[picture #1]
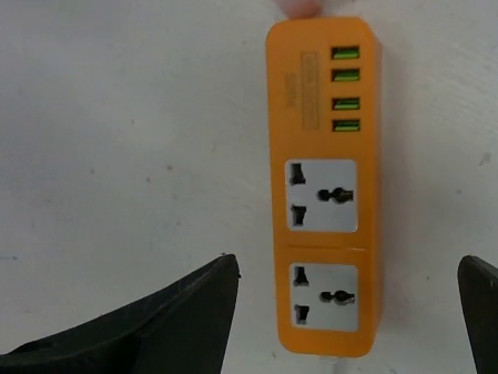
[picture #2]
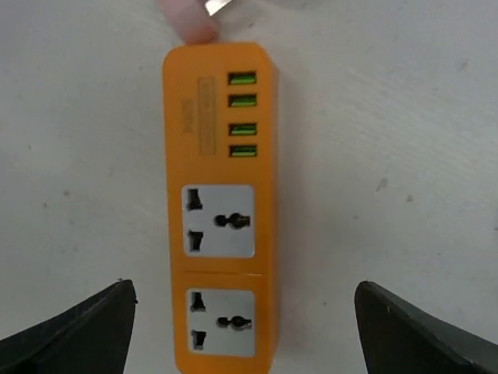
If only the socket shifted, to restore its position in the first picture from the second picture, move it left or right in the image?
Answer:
right
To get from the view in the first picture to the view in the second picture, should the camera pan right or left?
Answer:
right
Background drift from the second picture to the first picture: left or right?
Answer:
right
